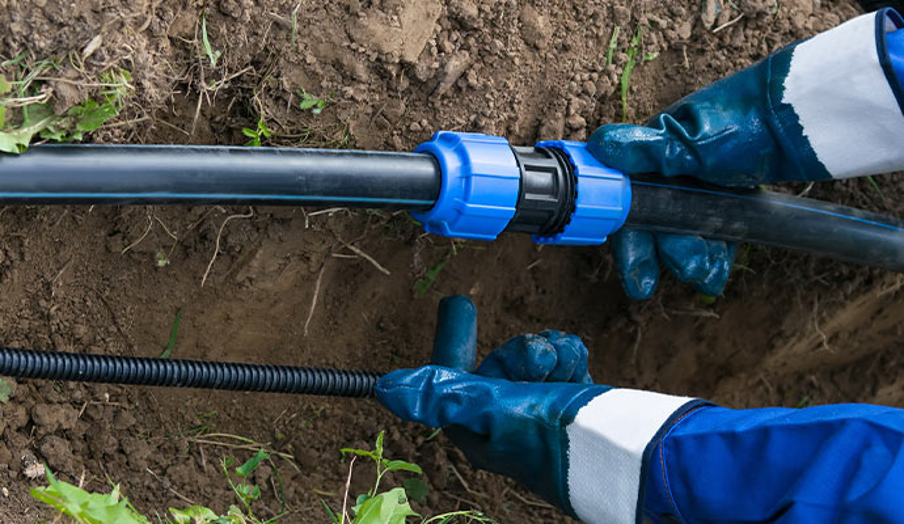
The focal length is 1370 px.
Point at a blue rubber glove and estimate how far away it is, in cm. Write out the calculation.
Location: (499, 398)
Endpoints: (397, 370), (562, 430)
Span in the image = √((562 - 397)² + (430 - 370)²) = 176 px
Physical span ≈ 14.3 cm
Depth = focal length · physical span / span in the image = 1370 · 14.3 / 176 = 111.3 cm
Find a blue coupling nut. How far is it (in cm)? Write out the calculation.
Location: (472, 185)
Endpoints: (469, 237), (473, 132)
Span in the image = √((473 - 469)² + (237 - 132)²) = 105 px
Physical span ≈ 8.4 cm
Depth = focal length · physical span / span in the image = 1370 · 8.4 / 105 = 109.6 cm
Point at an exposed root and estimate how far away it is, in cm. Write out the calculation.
Location: (218, 241)
Endpoints: (201, 286), (249, 206)
Span in the image = √((249 - 201)² + (286 - 206)²) = 93 px
Physical span ≈ 8.1 cm
Depth = focal length · physical span / span in the image = 1370 · 8.1 / 93 = 119.3 cm
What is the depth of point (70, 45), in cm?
100.4
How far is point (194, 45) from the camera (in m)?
1.087
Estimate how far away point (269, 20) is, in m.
1.109
